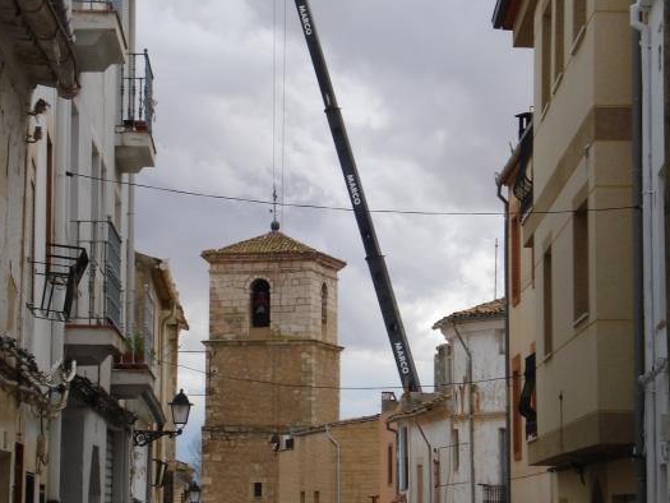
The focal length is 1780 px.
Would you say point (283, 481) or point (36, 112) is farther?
point (283, 481)

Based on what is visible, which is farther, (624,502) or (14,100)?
(624,502)

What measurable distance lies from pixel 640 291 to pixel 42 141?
547 cm

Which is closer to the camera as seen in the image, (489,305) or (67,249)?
(67,249)

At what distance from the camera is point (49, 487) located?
1801cm

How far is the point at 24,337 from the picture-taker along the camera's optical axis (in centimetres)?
1451

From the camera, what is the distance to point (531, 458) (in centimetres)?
2205

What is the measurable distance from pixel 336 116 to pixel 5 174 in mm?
40107

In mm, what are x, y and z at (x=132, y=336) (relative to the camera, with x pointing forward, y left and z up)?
(23962, 2730, -1142)

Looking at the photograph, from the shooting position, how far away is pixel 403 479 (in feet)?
172

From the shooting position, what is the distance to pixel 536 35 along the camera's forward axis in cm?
2234

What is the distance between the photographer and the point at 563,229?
18987 millimetres

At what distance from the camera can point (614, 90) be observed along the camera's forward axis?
16786mm

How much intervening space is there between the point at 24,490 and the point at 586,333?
572cm

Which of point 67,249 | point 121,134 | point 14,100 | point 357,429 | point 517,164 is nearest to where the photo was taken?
point 14,100

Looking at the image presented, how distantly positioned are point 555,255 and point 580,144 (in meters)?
2.19

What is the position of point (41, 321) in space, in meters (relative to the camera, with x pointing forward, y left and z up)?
(15.71, 2.59, -0.61)

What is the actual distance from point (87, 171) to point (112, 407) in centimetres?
427

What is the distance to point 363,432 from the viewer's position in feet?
233

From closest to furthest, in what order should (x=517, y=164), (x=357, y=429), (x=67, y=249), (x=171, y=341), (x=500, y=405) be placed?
1. (x=67, y=249)
2. (x=517, y=164)
3. (x=500, y=405)
4. (x=171, y=341)
5. (x=357, y=429)

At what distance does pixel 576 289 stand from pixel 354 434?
53.4 metres

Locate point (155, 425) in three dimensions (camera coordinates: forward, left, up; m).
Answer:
(40.51, 4.09, -3.96)

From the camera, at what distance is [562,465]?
21190mm
